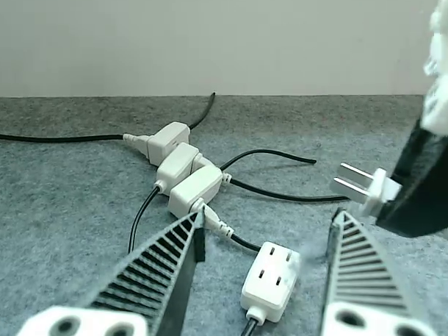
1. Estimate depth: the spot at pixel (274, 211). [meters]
0.299 metres
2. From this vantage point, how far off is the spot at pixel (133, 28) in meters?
0.400 metres
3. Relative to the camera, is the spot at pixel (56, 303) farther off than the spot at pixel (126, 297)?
yes
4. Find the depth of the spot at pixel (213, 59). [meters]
0.444 metres
